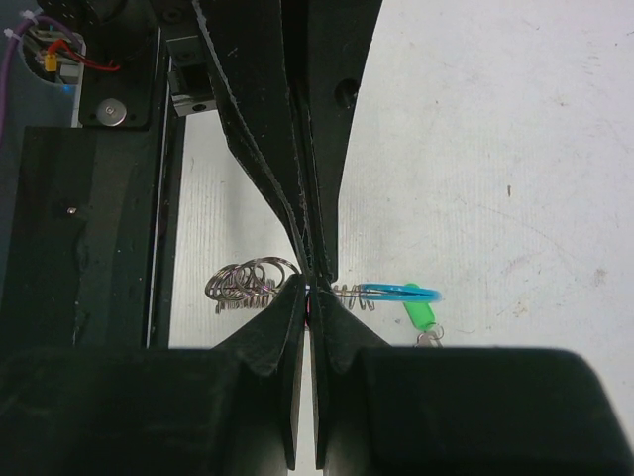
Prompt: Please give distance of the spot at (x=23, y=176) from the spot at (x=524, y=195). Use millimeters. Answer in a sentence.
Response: The straight-line distance between the spot at (x=23, y=176) and the spot at (x=524, y=195) is 516 millimeters.

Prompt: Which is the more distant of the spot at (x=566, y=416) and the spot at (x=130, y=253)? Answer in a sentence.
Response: Looking at the spot at (x=566, y=416) and the spot at (x=130, y=253), the one further back is the spot at (x=130, y=253).

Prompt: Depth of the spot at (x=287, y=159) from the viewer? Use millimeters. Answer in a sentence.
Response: The spot at (x=287, y=159) appears at a camera distance of 127 millimeters.

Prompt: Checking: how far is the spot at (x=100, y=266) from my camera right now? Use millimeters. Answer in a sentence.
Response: Looking through the camera, the spot at (x=100, y=266) is about 376 millimeters away.

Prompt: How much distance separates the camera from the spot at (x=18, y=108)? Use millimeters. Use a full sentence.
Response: The distance from the camera to the spot at (x=18, y=108) comes out to 396 millimeters.

